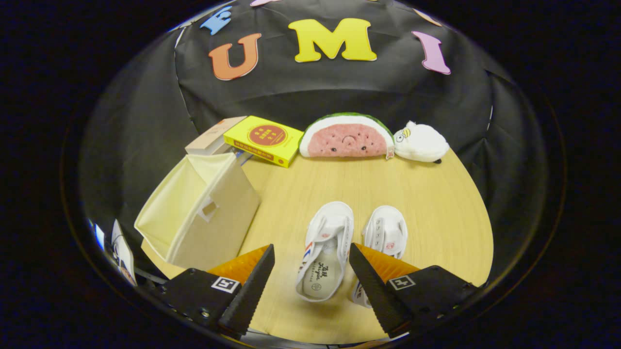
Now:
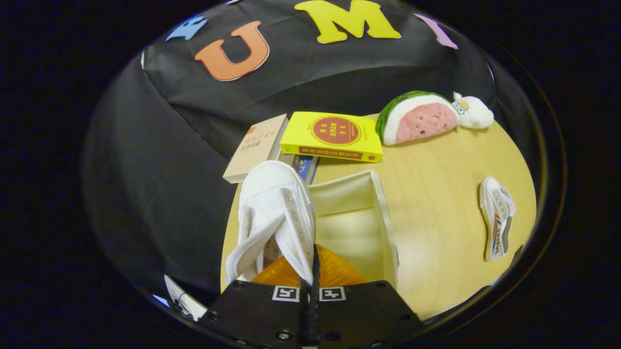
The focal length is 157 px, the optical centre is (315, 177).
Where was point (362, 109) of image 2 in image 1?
hidden
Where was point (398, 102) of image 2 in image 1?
[321, 119]
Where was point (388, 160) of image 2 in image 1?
[295, 168]
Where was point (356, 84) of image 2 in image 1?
[315, 102]
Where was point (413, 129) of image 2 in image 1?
[323, 145]
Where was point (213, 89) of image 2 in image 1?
[210, 83]
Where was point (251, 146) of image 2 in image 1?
[211, 133]
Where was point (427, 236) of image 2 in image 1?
[279, 233]
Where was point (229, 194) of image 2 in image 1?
hidden
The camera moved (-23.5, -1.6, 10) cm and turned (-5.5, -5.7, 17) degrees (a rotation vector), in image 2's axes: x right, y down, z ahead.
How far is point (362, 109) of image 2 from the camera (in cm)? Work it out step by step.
Match in image 1: hidden, so can't triangulate
Depth by eye: about 62.4 cm
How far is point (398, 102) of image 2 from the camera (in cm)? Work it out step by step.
Match in image 1: (321, 119)
Lens distortion: too large to triangulate
Depth by eye: about 33.7 cm
